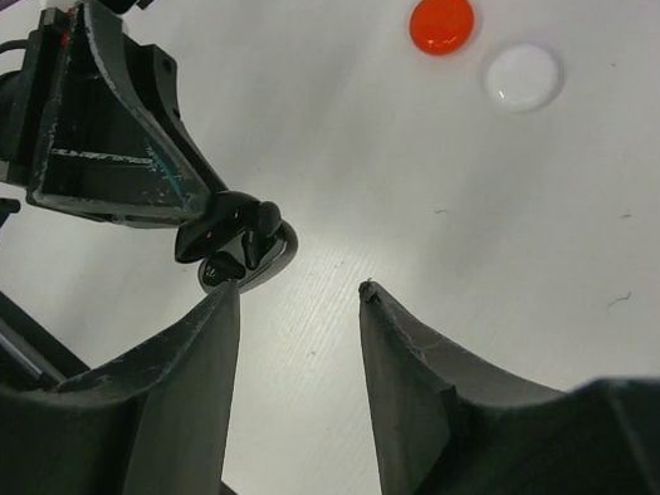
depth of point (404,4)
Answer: about 40.3 centimeters
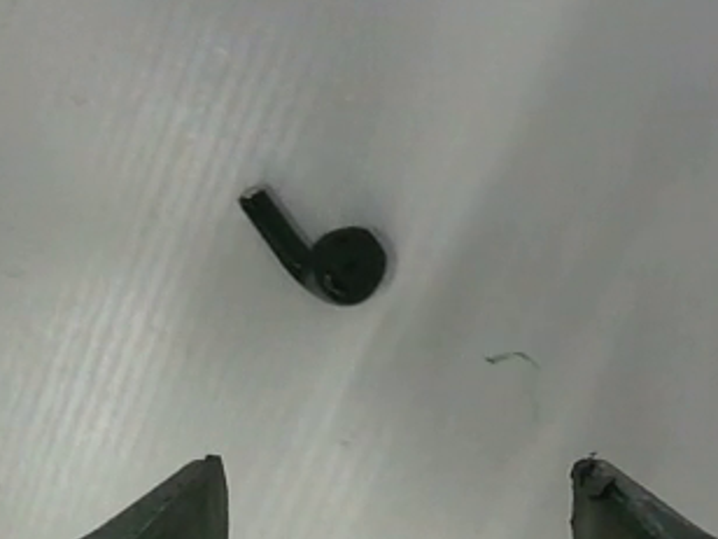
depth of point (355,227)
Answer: about 18.5 centimeters
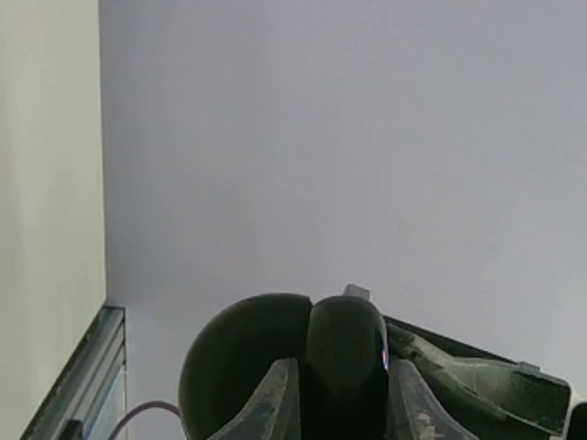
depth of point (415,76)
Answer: about 73.4 centimeters
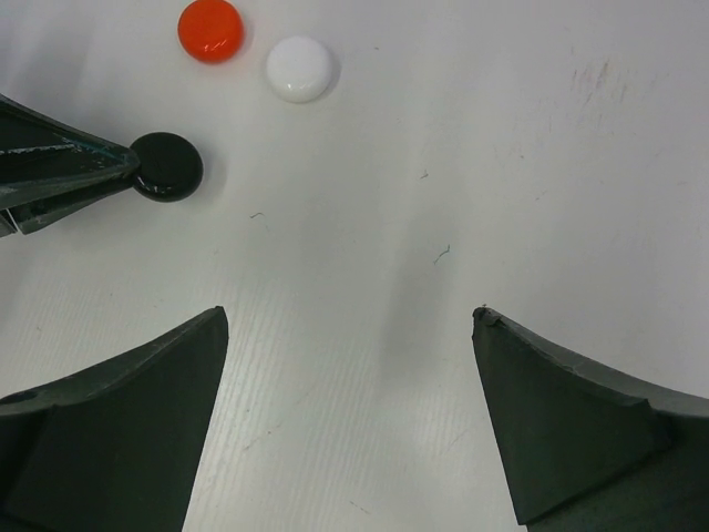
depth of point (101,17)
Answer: about 34.3 centimeters
